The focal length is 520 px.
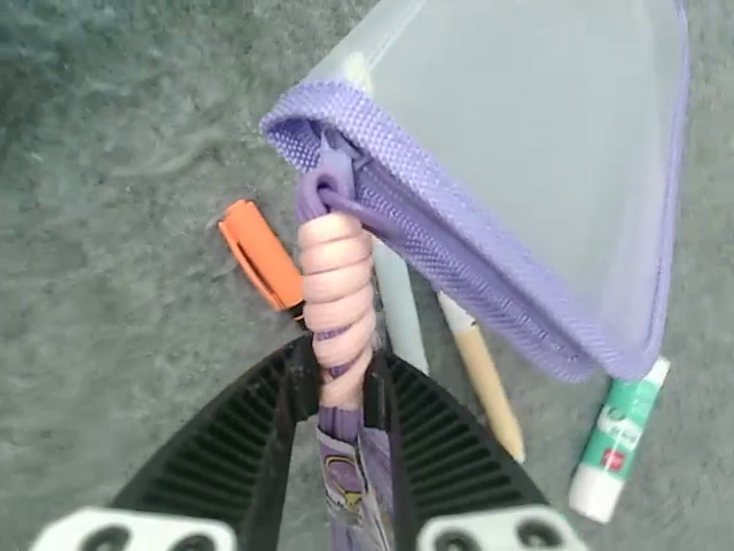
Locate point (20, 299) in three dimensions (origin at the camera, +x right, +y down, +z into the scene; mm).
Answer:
(-113, 7, 164)

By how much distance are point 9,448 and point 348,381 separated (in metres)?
0.122

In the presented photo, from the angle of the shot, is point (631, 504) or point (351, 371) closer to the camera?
point (351, 371)

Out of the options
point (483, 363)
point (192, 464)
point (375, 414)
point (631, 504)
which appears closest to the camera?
point (192, 464)

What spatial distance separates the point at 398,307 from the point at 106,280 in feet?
0.344

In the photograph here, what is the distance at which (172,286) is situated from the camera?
180mm

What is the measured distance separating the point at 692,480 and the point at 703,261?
119mm

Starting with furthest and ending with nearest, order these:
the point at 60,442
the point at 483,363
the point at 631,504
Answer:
1. the point at 631,504
2. the point at 483,363
3. the point at 60,442

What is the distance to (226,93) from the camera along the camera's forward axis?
18.4 centimetres

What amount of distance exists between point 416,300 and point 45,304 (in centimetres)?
13.3

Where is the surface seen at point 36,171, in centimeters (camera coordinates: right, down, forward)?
(-10.8, -3.3, 16.4)

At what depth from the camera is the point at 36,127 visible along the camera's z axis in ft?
0.536

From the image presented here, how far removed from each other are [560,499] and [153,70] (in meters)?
0.250

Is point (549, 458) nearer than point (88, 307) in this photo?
No

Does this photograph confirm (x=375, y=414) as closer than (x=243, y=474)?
No

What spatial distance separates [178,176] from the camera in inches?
7.06

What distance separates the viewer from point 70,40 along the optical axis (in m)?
0.165

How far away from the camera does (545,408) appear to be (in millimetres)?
243

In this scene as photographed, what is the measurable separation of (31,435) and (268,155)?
12.2cm

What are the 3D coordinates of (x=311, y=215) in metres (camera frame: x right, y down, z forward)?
(-0.015, -0.013, 0.113)

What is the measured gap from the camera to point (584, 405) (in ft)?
0.825

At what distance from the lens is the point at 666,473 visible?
0.273 meters

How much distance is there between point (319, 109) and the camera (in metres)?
0.107
